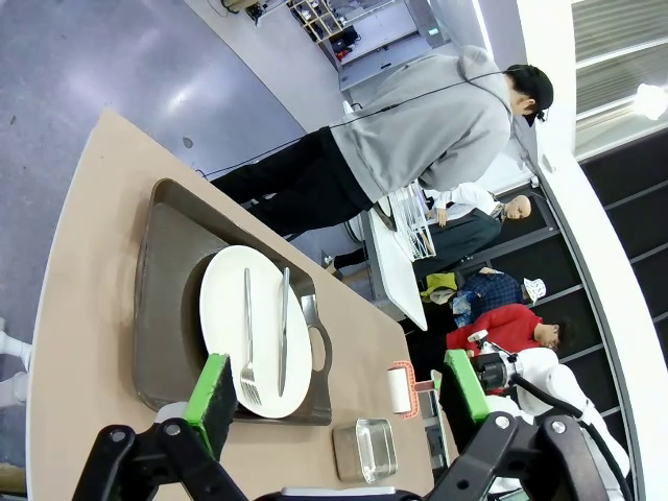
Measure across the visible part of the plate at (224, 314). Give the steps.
Actual size: about 25.0 cm
Opposite edges: (229, 246), (280, 417)
Size in pixels = sqrt((280 - 229)^2 + (417 - 246)^2) = 178 px
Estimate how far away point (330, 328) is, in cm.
78.7
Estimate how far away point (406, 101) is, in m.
1.068
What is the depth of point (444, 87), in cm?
103.0
